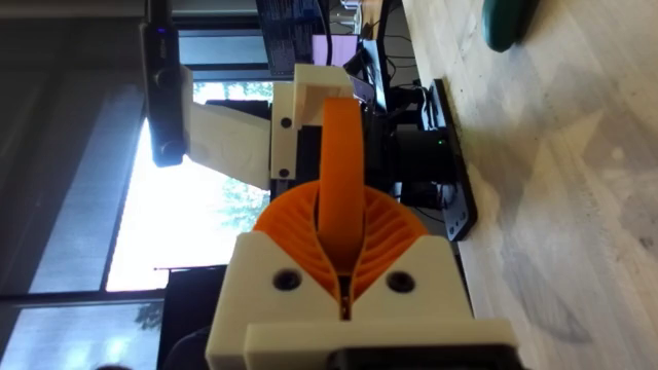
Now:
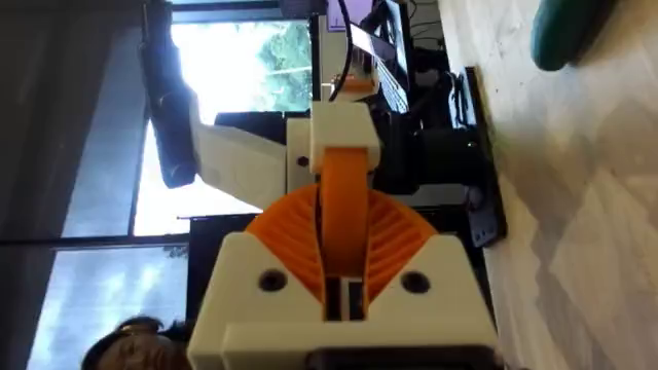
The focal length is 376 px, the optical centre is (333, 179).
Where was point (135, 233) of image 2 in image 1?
[107, 288]
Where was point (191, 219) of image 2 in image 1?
[169, 270]
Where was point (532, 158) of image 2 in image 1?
[494, 138]
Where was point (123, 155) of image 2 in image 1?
[104, 207]
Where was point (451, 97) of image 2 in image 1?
[424, 109]
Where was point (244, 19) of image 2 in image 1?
[236, 78]
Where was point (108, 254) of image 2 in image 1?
[77, 311]
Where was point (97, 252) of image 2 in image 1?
[65, 309]
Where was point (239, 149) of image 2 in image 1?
[225, 123]
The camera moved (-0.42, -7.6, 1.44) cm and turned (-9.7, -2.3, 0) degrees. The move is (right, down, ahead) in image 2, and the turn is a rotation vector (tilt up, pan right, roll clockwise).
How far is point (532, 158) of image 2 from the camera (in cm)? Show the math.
Same point in image 1: (494, 138)
Lens distortion: small
Without the rotation = (494, 138) rotated by (9.7, 2.3, 0) degrees = (518, 70)
Shift in y = 70 - 158 = -88 px
Pixels from centre = 70 - 179 = -109 px
Depth = (focal length × move down - pixels from centre × move ahead) / shift = (376 × (-7.6) - (-109) × 1.44) / (-88) = (-2857.6 - (-156.96)) / (-88) = -2700.64 / (-88) = 30.7 cm
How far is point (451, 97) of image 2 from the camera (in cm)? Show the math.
Same point in image 1: (424, 109)
Lens distortion: small
Without the rotation = (424, 109) rotated by (9.7, 2.3, 0) degrees = (445, 39)
Shift in y = 39 - 97 = -58 px
Pixels from centre = 39 - 179 = -140 px
Depth = (focal length × move down - pixels from centre × move ahead) / shift = (376 × (-7.6) - (-140) × 1.44) / (-58) = (-2857.6 - (-201.6)) / (-58) = -2656 / (-58) = 45.8 cm
